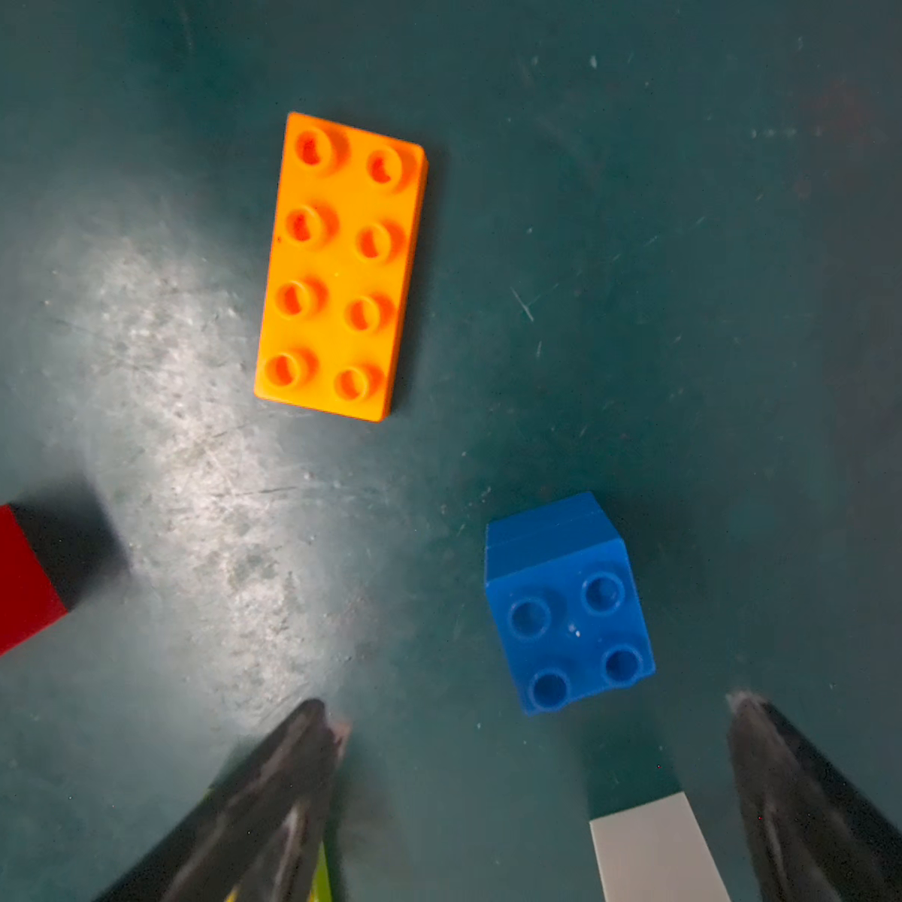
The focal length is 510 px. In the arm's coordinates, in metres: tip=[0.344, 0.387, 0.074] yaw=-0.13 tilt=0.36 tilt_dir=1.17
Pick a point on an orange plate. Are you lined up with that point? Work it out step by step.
Orange plate: pixel (352, 177)
Going straight down, the gripper lands at: (528, 684)
Error right in the picture ≈ -0.041 m
Error up in the picture ≈ 0.109 m
Picture right, in the arm's axes = (cos(yaw), sin(yaw)) = (cos(-0.13), sin(-0.13)) = (0.992, -0.130)
Picture up, in the arm's axes = (-sin(yaw), cos(yaw)) = (0.130, 0.992)
Move = error right × picture right + error up × picture up = -0.041 × (0.992, -0.130) + 0.109 × (0.130, 0.992) = (-0.027, 0.113) m
Goal = tip + move = (0.344, 0.387) + (-0.027, 0.113) = (0.317, 0.500) m
Length of the move = √((-0.027)² + 0.113²) = 0.116 m
Lined up (within 0.02 m)? 0.116 ≥ 0.02, so no
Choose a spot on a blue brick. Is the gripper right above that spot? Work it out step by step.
Blue brick: pixel (562, 593)
Going straight down, the gripper lands at: (528, 684)
Error right in the picture ≈ 0.008 m
Error up in the picture ≈ 0.018 m
Picture right, in the arm's axes = (cos(yaw), sin(yaw)) = (cos(-0.13), sin(-0.13)) = (0.992, -0.130)
Picture up, in the arm's axes = (-sin(yaw), cos(yaw)) = (0.130, 0.992)
Move = error right × picture right + error up × picture up = 0.008 × (0.992, -0.130) + 0.018 × (0.130, 0.992) = (0.010, 0.017) m
Goal = tip + move = (0.344, 0.387) + (0.010, 0.017) = (0.354, 0.404) m
Length of the move = √(0.010² + 0.017²) = 0.01972 m
Lined up (within 0.02 m)? 0.01972 < 0.02, so yes
